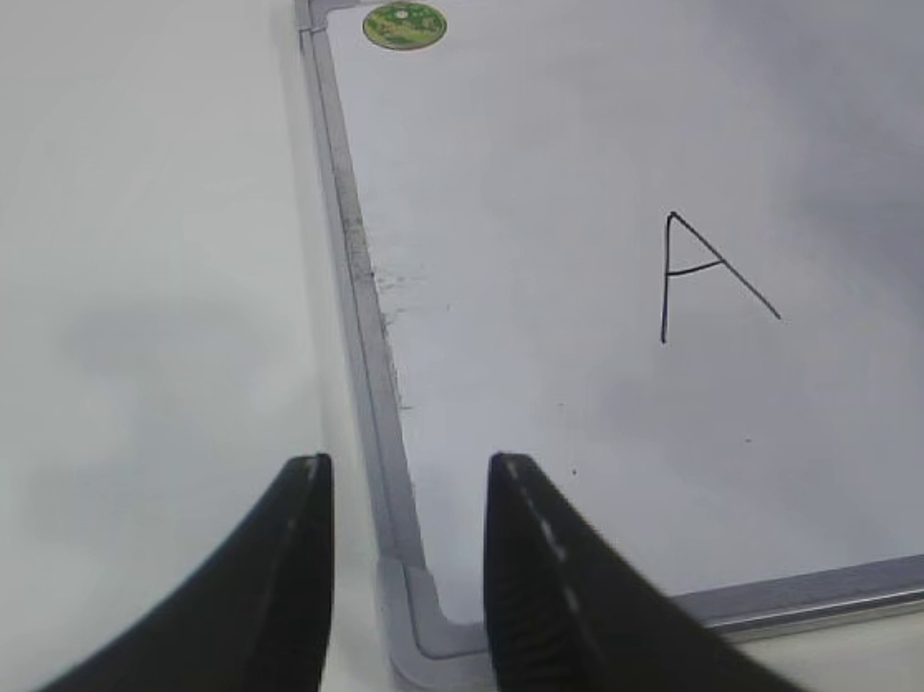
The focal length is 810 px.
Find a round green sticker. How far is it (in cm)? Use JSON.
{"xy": [399, 27], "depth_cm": 54.2}
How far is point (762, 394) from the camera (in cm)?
36.0
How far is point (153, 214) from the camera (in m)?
0.437
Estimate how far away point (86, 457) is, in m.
0.345
